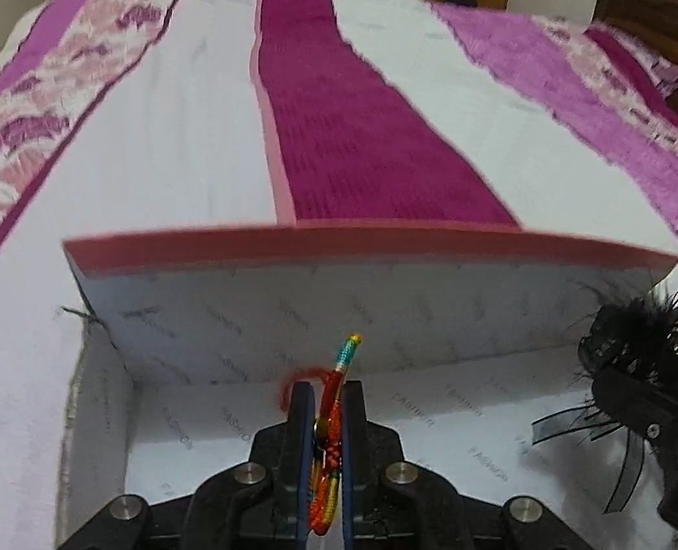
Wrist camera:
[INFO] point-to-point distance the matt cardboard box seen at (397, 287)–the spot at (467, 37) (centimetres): 93
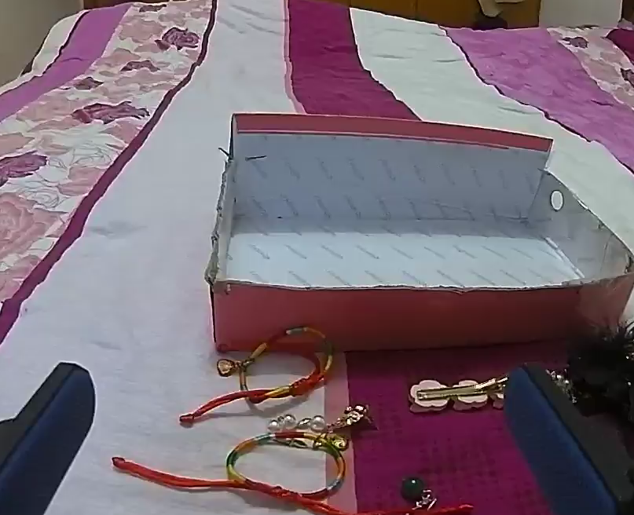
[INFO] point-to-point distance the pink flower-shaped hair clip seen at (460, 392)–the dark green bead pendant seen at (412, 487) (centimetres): 6
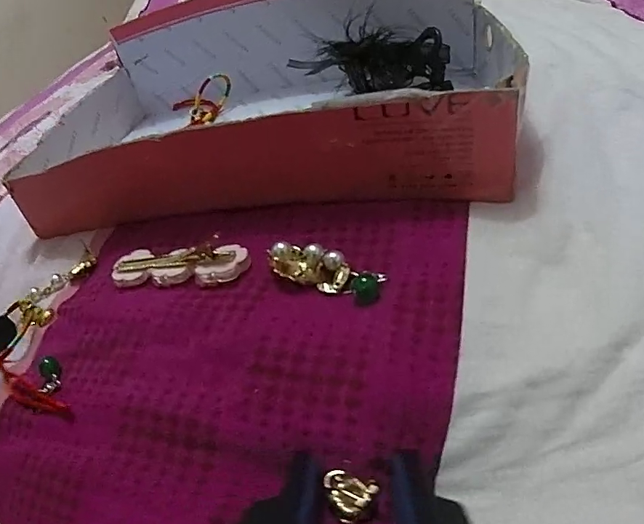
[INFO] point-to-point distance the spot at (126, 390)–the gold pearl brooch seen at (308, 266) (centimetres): 8
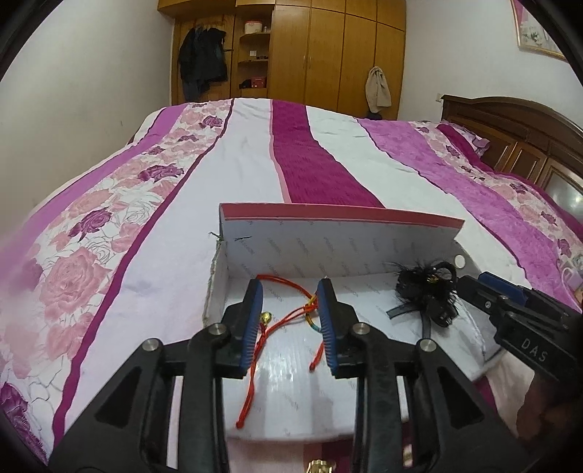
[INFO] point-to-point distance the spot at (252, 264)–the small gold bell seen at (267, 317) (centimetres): 6
